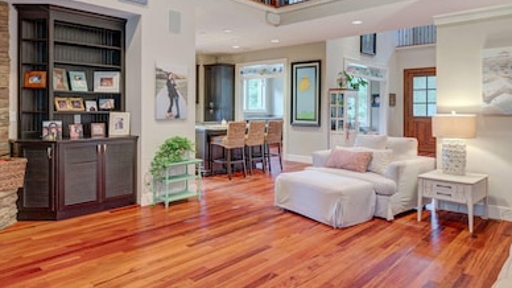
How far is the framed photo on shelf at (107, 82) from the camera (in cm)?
464.8
